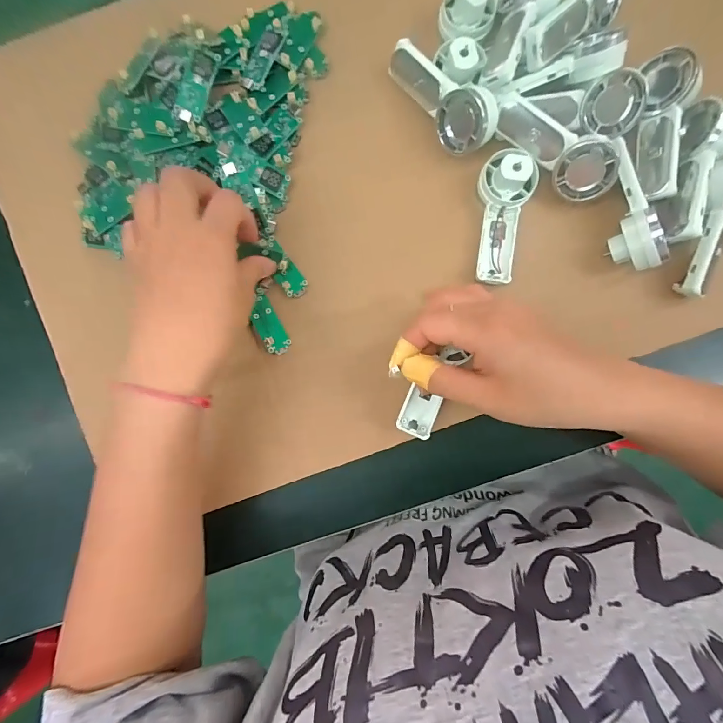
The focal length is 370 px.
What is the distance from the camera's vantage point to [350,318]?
0.958 ft

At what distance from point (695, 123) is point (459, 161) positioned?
161 millimetres

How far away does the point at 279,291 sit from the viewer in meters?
0.282

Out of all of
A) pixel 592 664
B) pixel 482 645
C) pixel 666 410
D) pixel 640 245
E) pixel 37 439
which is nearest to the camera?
pixel 592 664

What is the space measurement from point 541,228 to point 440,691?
28.6 cm

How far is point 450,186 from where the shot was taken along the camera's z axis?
0.920 ft

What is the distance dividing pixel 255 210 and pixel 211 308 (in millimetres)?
104

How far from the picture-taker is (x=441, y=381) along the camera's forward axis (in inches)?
8.28

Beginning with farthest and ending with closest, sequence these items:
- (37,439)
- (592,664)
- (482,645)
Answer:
(37,439) > (482,645) > (592,664)

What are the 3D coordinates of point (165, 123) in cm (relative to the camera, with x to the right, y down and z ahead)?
(-14.2, -17.3, 26.7)

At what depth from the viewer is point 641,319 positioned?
0.273 m

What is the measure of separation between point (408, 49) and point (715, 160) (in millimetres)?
223

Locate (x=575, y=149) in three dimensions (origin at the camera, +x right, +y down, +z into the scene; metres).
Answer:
(0.145, -0.144, 0.251)

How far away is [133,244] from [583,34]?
0.335 meters

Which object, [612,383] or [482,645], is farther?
[612,383]

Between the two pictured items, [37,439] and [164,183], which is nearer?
[164,183]

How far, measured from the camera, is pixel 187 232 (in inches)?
8.27

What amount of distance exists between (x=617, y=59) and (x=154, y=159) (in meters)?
0.332

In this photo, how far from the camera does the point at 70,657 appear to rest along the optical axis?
20.0 cm

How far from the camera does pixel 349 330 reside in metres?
0.293

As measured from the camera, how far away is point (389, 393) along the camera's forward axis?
293 millimetres

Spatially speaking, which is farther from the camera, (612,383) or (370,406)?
(370,406)

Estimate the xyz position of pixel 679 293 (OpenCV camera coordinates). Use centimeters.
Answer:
(23.2, -5.0, 26.8)
